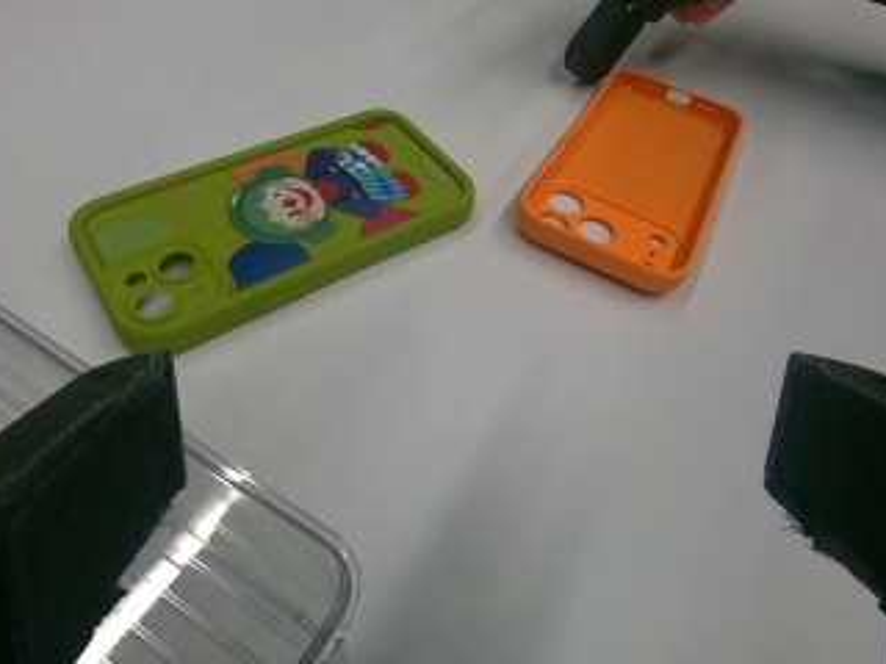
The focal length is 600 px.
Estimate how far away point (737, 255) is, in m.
0.268
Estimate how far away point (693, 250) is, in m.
0.251
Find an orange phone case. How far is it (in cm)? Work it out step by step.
Pixel: (638, 172)
Edges: (560, 143), (714, 213)
Size in pixels = sqrt((714 - 560)^2 + (213 - 143)^2) = 169 px
Physical size: about 7.6 cm
Distance = focal length * physical size / size in pixels = 600 * 7.6 / 169 = 27.0 cm
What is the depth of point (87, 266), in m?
0.213
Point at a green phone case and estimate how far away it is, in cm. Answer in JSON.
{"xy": [269, 219], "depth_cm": 23.6}
